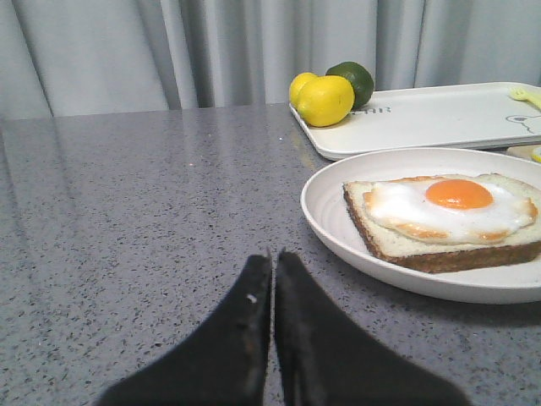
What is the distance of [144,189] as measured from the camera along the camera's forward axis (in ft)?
1.283

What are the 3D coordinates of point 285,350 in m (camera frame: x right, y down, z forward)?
(0.003, 0.035, 0.089)

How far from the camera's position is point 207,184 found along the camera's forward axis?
1.287 feet

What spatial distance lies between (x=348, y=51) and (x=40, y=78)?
19.61 inches

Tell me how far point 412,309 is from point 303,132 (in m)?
0.341

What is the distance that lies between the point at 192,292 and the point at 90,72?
53.9 cm

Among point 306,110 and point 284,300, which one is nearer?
point 284,300

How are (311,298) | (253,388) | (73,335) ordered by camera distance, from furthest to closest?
(73,335), (311,298), (253,388)

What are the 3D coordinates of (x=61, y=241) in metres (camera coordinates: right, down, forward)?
(-0.156, 0.042, 0.310)

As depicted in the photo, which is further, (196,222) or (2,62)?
(2,62)

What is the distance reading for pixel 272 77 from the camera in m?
0.695

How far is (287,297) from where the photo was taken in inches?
3.63

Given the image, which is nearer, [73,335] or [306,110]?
[73,335]

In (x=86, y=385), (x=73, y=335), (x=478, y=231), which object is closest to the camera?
(x=86, y=385)

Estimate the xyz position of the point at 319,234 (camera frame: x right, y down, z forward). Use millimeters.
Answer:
(29, 30, 249)

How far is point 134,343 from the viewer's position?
0.210 m

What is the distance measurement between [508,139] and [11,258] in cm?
46.0

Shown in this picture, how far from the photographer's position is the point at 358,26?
0.665 metres

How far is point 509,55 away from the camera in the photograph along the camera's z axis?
0.731 metres

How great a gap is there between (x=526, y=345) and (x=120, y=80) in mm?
644

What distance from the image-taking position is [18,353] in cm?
21.0

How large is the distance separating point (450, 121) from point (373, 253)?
1.143 feet

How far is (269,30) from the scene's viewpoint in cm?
66.5
